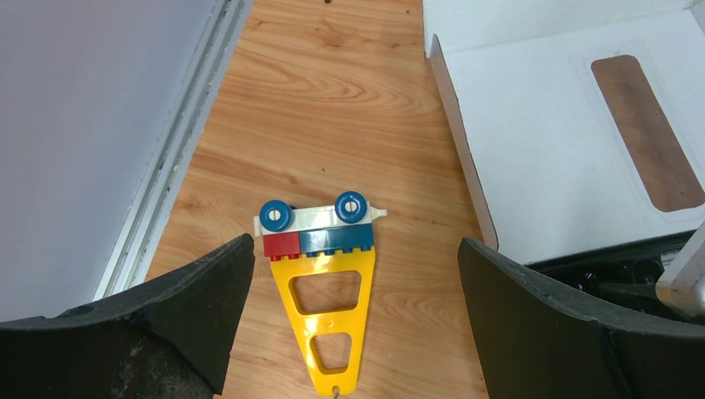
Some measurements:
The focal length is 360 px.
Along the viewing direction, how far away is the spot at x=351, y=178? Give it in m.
0.369
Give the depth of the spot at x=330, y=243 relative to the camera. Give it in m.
0.309
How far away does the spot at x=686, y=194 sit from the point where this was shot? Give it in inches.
11.5
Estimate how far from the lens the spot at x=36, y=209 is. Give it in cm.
31.0
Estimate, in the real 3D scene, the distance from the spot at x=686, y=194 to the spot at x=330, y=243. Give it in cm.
29.8
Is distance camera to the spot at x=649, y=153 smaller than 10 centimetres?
nope
